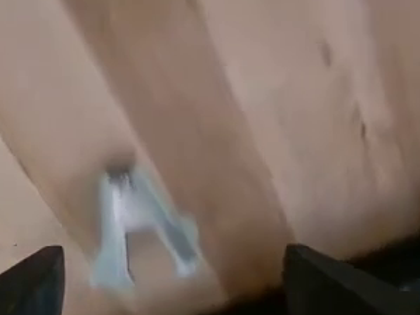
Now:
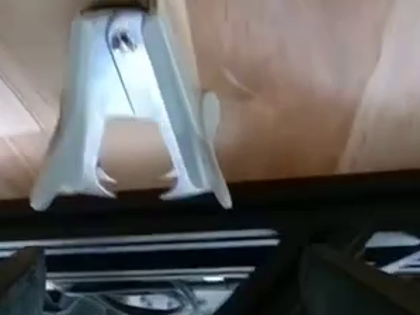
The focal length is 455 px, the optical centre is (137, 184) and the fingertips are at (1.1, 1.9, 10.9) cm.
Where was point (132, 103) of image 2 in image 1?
[139, 224]
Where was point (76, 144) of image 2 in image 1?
[110, 255]
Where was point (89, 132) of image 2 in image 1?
[117, 246]
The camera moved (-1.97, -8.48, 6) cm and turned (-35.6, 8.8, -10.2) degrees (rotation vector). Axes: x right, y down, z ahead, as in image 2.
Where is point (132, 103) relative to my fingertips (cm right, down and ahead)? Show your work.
Match in image 1: (139, 224)
Lens distortion: small
Without the rotation = (139, 224) rotated by (35.6, -8.8, 10.2) degrees = (82, -93)
Disparity in y = -93 - 103 = -196 px
Pixels from centre = -93 - 184 = -277 px
Depth = (focal length * move down - pixels from centre * move ahead) / disparity = (455 * (-8.48) - (-277) * 6) / (-196) = (-3858.4 - (-1662)) / (-196) = -2196.4 / (-196) = 11.2 cm
Right of the camera = (x - centre x) * depth / focal length = (132 - 137) * 11.2 / 455 = -0.1 cm
Down from the camera = (y - centre y) * depth / focal length = (103 - 184) * 11.2 / 455 = -2.0 cm
From the fingertips = (right, down, depth) - fingertips = (-0.1, -2.0, 11.2) - (1.1, 1.9, 10.9) = (-1.2, -3.9, 0.3) cm
Between the fingers? no
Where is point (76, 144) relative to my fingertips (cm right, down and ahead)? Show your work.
Match in image 1: (110, 255)
Lens distortion: small
Without the rotation = (110, 255) rotated by (35.6, -8.8, 10.2) degrees = (44, -60)
Disparity in y = -60 - 144 = -204 px
Pixels from centre = -60 - 184 = -244 px
Depth = (focal length * move down - pixels from centre * move ahead) / disparity = (455 * (-8.48) - (-244) * 6) / (-204) = (-3858.4 - (-1464)) / (-204) = -2394.4 / (-204) = 11.7 cm
Right of the camera = (x - centre x) * depth / focal length = (76 - 137) * 11.7 / 455 = -1.6 cm
Down from the camera = (y - centre y) * depth / focal length = (144 - 184) * 11.7 / 455 = -1.0 cm
From the fingertips = (right, down, depth) - fingertips = (-1.6, -1.0, 11.7) - (1.1, 1.9, 10.9) = (-2.7, -2.9, 0.8) cm
Between the fingers? no
